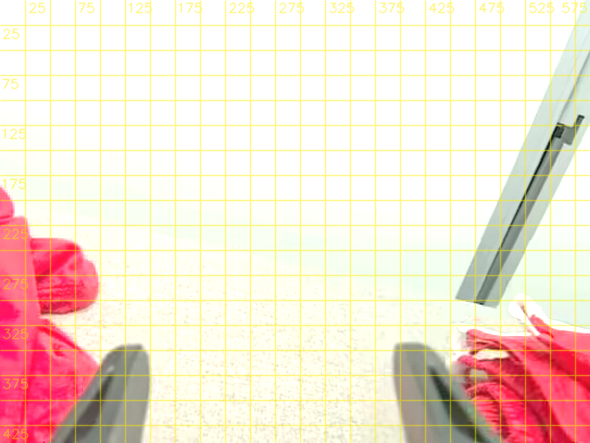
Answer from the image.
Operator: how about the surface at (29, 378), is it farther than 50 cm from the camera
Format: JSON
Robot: {"result": false}
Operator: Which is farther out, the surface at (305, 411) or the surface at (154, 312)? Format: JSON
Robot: {"result": "surface at (154, 312)"}
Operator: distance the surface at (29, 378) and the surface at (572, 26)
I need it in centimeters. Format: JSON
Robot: {"result_cm": 67.6}
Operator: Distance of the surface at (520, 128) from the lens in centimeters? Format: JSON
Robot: {"result_cm": 74.0}
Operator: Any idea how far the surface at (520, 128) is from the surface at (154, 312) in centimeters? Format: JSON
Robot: {"result_cm": 54.5}
